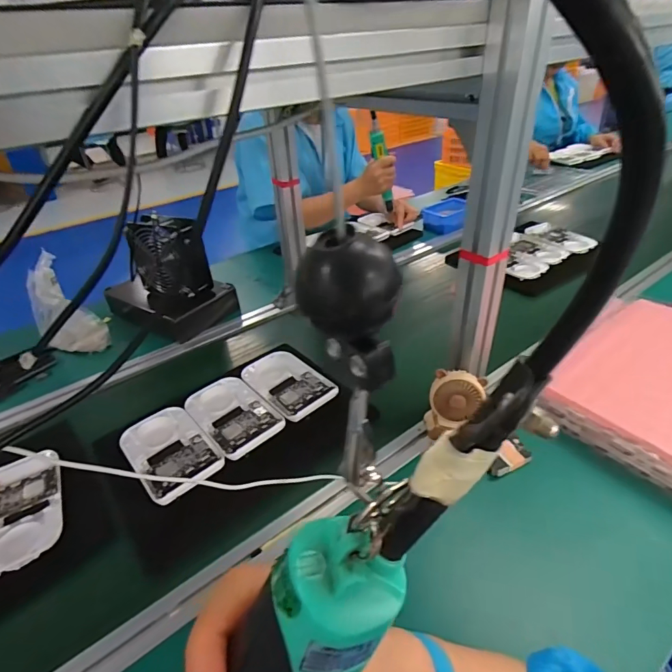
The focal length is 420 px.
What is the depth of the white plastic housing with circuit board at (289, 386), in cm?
69.5
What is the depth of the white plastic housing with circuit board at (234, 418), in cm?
63.6
